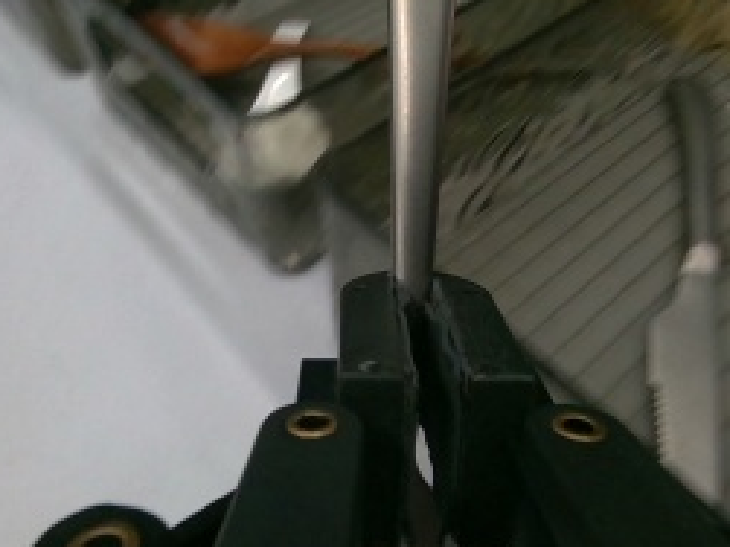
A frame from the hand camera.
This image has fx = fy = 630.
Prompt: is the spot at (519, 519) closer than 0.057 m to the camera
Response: No.

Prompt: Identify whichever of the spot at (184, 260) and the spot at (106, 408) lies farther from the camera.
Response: The spot at (184, 260).

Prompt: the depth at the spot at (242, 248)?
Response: 0.246 m.

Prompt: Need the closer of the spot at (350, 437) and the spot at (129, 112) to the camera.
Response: The spot at (350, 437).

